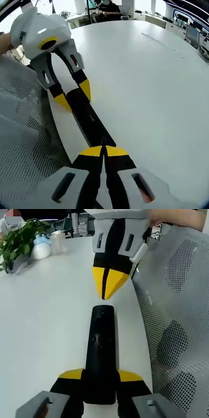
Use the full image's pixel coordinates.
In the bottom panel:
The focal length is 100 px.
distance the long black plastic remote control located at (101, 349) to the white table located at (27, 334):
0.14 m.
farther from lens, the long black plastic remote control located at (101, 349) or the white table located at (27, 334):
The white table.
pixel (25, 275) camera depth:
0.32 m.
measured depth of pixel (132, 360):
0.13 m.
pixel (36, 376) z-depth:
0.11 m.
